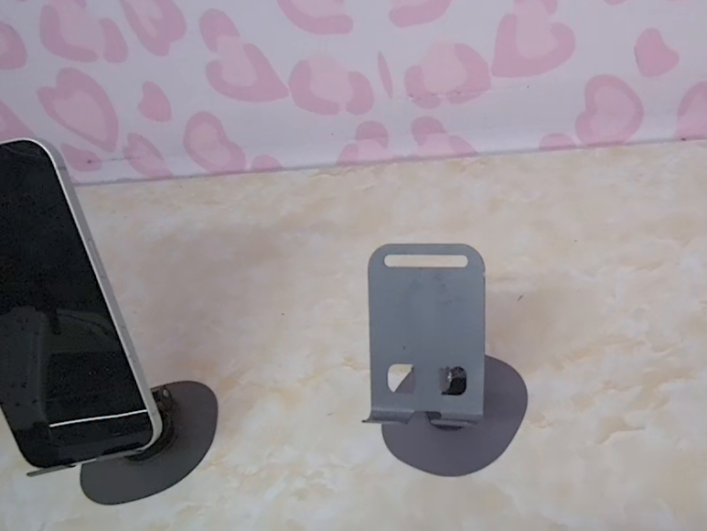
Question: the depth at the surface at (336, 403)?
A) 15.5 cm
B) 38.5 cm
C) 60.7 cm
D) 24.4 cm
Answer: B

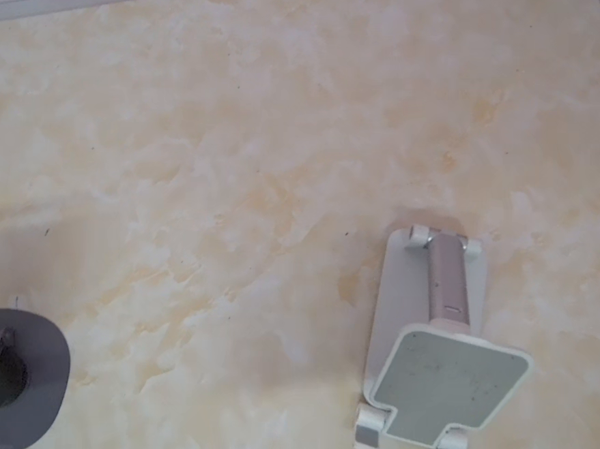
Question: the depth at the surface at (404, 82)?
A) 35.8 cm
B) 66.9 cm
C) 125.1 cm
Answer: A

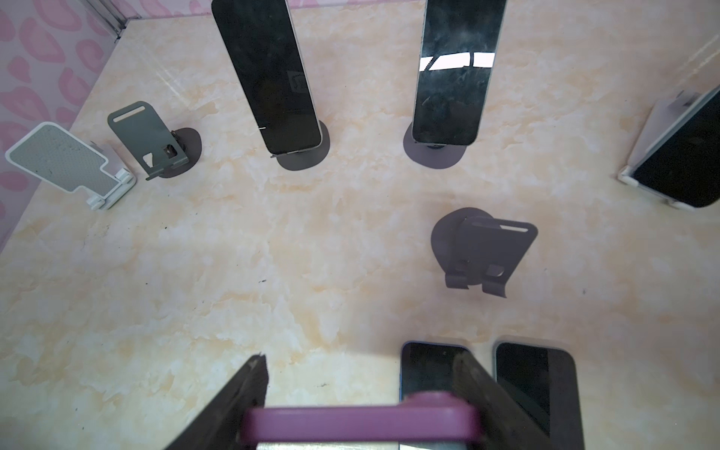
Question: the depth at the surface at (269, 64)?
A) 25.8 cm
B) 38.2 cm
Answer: A

